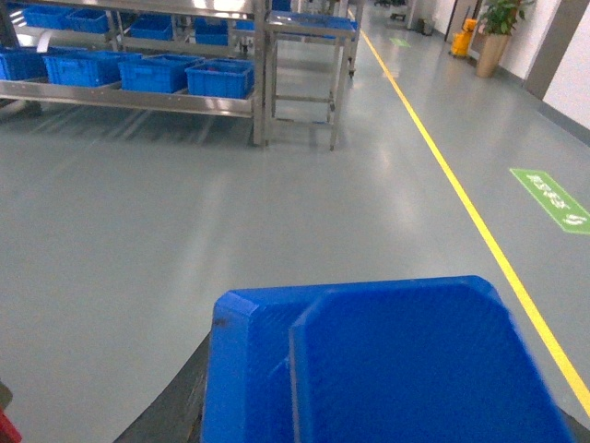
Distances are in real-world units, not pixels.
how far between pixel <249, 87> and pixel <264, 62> 0.24 meters.
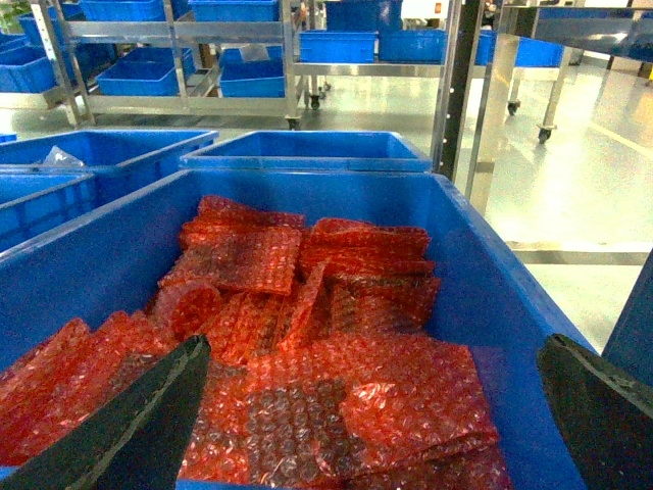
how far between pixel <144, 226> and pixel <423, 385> 0.32 meters.
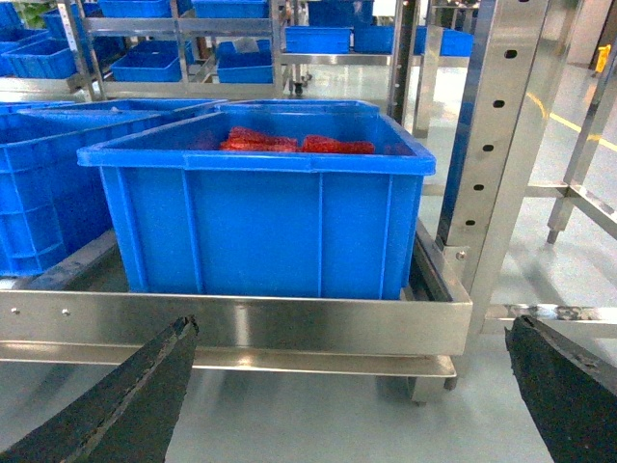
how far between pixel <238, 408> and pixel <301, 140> 0.54 meters.
